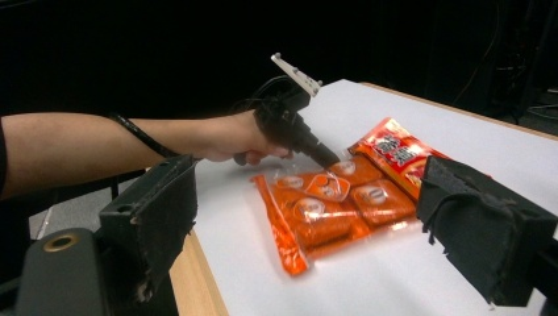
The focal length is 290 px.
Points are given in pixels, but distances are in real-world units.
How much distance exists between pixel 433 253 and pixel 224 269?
21.9 centimetres

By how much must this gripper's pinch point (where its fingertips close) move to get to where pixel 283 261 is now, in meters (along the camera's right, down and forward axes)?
(-0.003, 0.103, 0.189)

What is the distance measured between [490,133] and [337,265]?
35.1 centimetres

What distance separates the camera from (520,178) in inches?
14.03

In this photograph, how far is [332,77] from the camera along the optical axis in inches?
61.75

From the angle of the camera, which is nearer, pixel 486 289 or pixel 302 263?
pixel 486 289

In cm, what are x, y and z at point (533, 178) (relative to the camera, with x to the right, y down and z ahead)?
(31.7, 2.6, 35.3)

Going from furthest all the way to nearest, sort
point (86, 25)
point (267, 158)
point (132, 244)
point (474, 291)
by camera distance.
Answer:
point (86, 25)
point (267, 158)
point (474, 291)
point (132, 244)

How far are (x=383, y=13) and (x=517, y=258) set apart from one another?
1.645m

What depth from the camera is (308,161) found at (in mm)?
464

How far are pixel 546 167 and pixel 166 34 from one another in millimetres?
1184

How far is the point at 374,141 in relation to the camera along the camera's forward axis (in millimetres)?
419

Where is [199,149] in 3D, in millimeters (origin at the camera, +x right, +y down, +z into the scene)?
(-109, -11, 396)

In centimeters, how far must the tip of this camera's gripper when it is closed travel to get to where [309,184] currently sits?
27.0

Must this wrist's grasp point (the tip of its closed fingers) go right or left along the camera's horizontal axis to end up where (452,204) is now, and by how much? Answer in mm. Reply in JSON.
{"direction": "right", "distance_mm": 39}

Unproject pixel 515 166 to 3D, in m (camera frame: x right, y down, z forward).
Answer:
(0.314, 0.012, 0.376)

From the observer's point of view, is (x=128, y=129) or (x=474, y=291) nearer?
(x=474, y=291)

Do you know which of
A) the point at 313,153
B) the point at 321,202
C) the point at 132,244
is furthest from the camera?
the point at 313,153

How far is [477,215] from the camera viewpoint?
0.228 feet

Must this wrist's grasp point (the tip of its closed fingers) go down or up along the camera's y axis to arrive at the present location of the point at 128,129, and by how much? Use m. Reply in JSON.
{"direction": "up", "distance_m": 0.042}

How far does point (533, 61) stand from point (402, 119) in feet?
4.154

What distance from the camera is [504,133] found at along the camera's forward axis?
44.6cm

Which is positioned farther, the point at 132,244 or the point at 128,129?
the point at 128,129

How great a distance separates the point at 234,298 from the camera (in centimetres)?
28.1

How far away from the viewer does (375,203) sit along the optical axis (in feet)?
1.109

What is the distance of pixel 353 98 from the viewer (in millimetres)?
654
